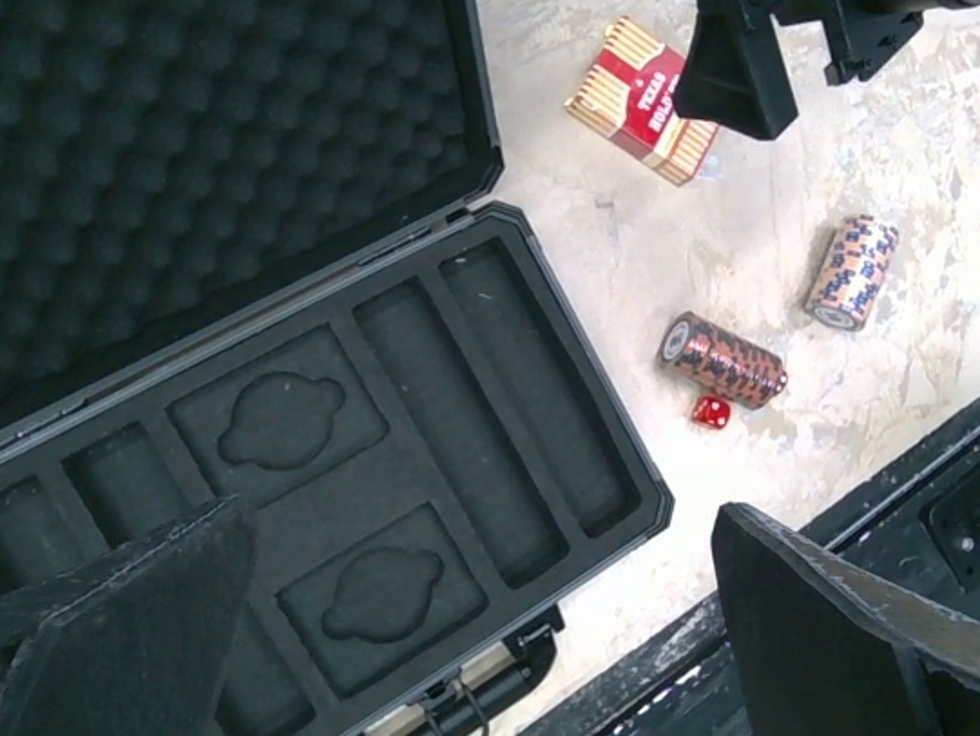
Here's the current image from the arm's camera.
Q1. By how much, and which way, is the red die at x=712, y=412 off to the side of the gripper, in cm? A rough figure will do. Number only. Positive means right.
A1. 13

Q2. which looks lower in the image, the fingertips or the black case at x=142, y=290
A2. the fingertips

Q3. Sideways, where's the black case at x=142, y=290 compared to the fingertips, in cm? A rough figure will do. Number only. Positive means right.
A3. -17

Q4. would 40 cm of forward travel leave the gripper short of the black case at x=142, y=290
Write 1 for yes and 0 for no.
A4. 0

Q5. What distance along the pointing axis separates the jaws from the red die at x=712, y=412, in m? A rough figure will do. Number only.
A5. 0.24

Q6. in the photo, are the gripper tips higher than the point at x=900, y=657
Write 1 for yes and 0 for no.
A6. 1

